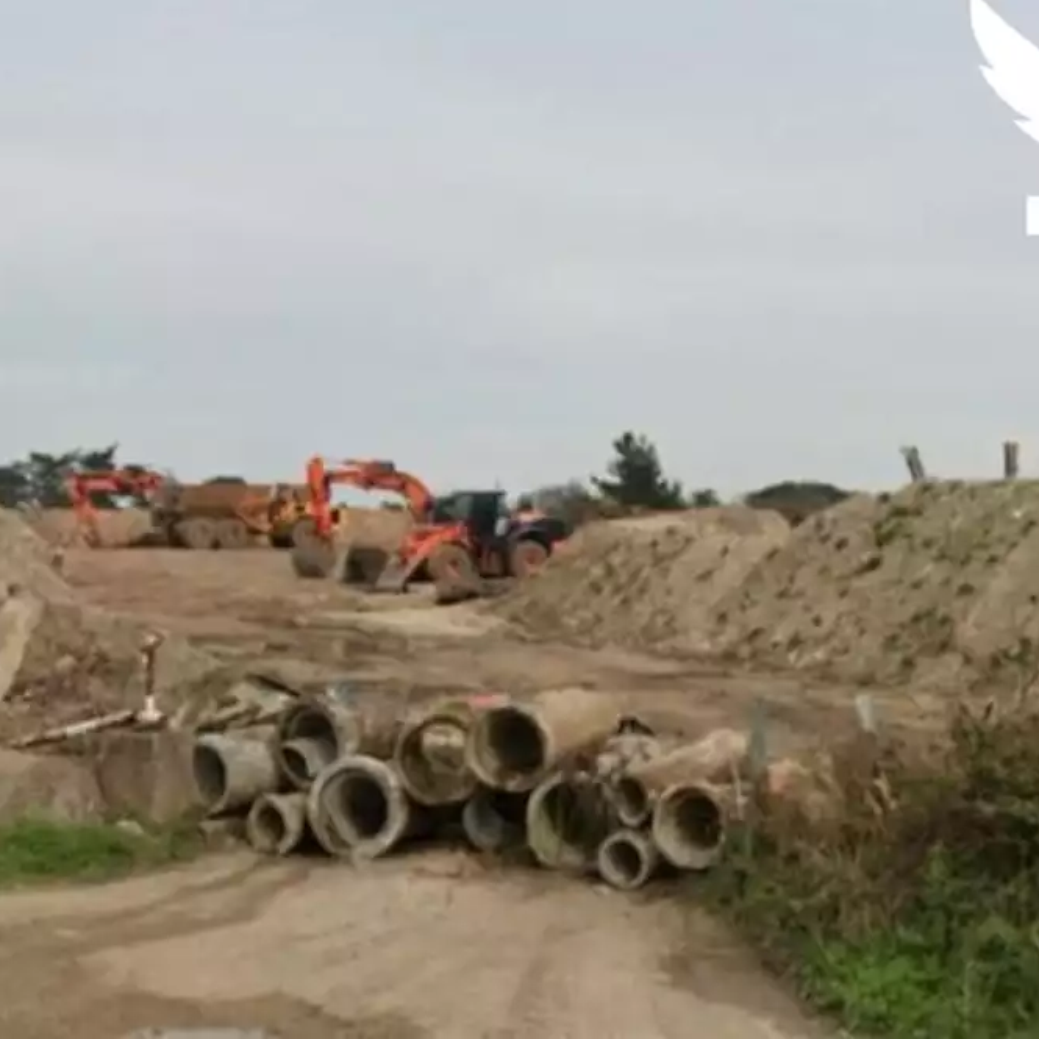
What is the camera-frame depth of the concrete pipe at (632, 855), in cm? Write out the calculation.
Opposite edges: (594, 859), (661, 859)
Actual size across the line of sight ≈ 33.2 cm
Size in the image = 661 - 594 = 67 px
Focal length ≈ 2070 px
Depth = focal length × actual size / size in the image = 2070 × 33.2 / 67 = 1025.7 cm
